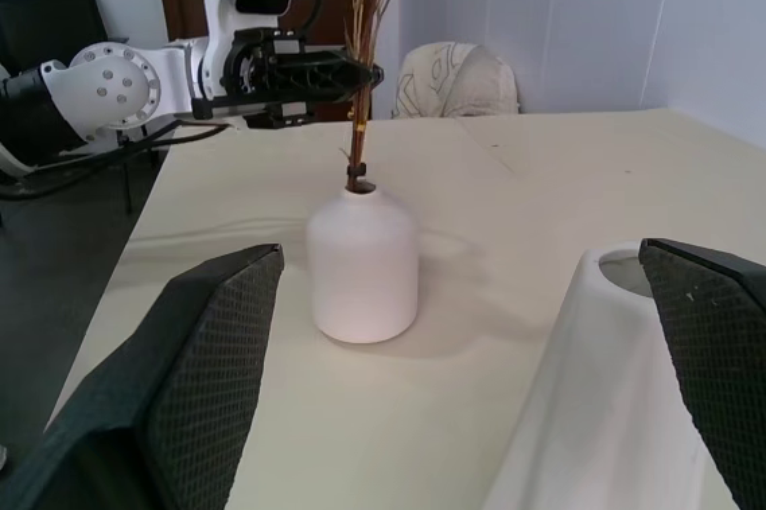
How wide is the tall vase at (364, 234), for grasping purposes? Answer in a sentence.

The span of the tall vase at (364, 234) from edge to edge is 7.2 cm.

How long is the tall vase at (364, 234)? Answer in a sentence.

The estimated length of the tall vase at (364, 234) is 10.1 cm.

